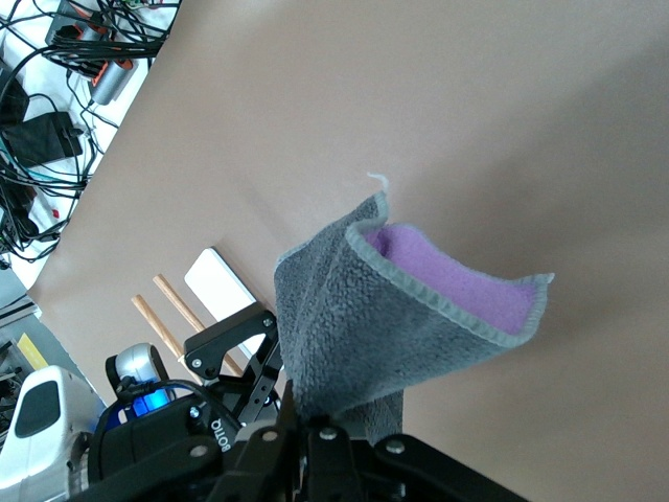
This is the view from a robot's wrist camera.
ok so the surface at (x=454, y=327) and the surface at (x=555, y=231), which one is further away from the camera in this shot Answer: The surface at (x=555, y=231).
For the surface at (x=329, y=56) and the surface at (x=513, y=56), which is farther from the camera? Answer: The surface at (x=329, y=56).
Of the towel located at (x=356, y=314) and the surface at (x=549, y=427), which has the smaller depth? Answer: The towel located at (x=356, y=314).
